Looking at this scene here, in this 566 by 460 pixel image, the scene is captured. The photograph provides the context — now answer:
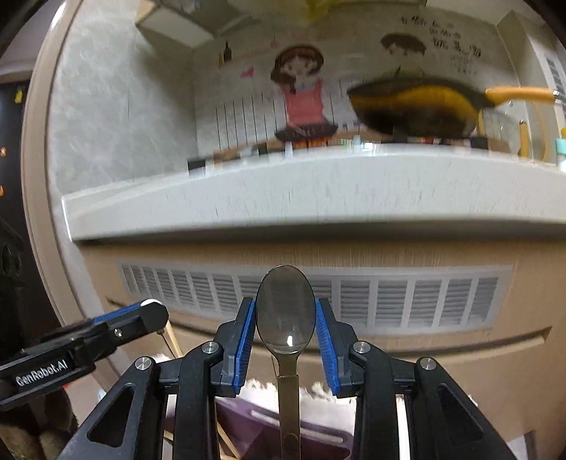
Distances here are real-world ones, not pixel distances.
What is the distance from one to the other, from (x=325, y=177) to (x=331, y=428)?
0.226 m

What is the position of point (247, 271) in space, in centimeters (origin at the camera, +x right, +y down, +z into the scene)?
(-3.9, 4.6, 24.6)

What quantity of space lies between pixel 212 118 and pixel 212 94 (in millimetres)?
107

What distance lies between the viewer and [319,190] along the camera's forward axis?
0.572ft

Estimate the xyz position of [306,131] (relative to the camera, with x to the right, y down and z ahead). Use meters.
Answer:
(0.078, -0.334, 0.722)

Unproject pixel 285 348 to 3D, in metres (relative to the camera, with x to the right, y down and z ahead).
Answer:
(0.001, 0.058, 0.101)

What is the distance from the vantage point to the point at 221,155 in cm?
84.2

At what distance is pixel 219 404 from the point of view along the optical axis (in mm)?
188

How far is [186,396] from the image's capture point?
0.168 feet

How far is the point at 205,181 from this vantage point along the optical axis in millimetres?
204

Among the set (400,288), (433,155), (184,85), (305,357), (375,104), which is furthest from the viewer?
(184,85)

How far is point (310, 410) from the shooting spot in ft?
0.797

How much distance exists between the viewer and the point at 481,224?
0.502 ft

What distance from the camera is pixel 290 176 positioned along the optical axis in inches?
7.01

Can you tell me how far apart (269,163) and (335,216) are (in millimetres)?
68

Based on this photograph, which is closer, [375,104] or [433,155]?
[433,155]

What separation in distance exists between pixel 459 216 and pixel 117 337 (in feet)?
0.827

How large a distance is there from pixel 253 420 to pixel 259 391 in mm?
132

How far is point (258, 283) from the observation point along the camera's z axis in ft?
0.805

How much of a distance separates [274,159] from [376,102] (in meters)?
0.299

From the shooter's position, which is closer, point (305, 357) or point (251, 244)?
point (251, 244)

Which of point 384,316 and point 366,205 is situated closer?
point 366,205

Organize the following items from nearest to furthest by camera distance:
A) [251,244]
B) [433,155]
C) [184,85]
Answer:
[433,155] → [251,244] → [184,85]
